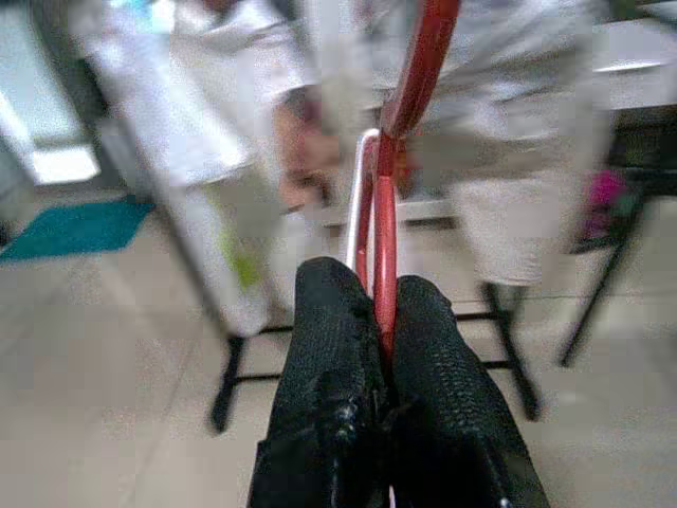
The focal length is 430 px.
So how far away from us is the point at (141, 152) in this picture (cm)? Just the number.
68.8
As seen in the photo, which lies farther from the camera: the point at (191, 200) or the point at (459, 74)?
point at (191, 200)
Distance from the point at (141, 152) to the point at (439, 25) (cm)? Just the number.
72.1
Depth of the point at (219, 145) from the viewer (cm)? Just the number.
51.8
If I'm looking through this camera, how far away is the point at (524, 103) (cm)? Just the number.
51.1
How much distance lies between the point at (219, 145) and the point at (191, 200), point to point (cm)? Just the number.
14.6
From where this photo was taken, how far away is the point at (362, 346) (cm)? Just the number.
6.4
